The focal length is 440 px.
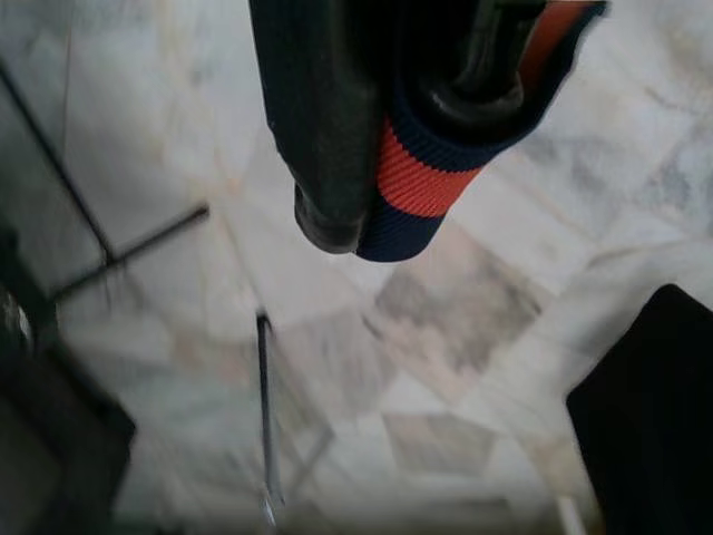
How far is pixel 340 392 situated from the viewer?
3.394 ft

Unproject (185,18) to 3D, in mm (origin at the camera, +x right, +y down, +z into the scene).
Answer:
(-242, -368, 628)

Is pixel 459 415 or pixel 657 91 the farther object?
pixel 459 415

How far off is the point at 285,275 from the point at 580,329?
58.9 centimetres

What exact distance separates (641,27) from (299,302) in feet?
2.309

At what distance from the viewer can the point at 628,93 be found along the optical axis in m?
0.631

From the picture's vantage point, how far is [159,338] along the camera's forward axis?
3.234 ft

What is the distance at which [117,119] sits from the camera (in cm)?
75.1

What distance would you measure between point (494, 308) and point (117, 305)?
0.780m

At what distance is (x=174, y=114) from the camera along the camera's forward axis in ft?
2.392

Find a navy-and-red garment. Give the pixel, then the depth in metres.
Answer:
(418, 184), 0.064 metres

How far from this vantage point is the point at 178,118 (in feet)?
2.404

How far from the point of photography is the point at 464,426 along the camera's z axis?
1063mm

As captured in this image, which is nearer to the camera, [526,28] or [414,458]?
[526,28]

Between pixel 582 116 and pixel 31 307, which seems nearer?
pixel 31 307

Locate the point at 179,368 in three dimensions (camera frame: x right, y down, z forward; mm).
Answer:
(-410, 215, 1038)

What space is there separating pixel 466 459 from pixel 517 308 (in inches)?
19.60

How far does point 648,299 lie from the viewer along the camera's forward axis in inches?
32.10
